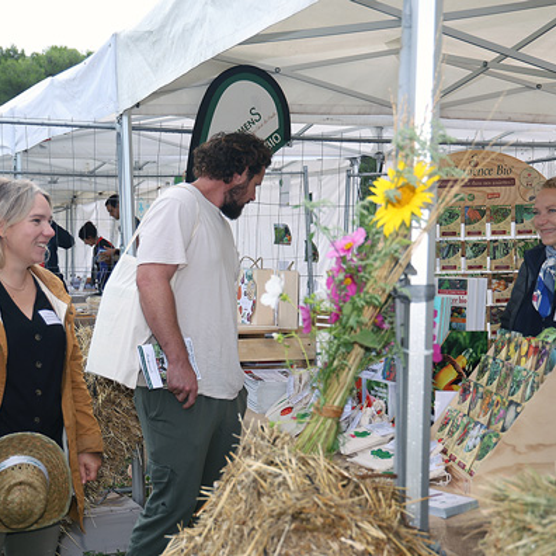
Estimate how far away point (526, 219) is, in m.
6.516
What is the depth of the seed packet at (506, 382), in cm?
201.4
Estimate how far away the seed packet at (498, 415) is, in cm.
197.6
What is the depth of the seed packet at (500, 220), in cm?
655.1
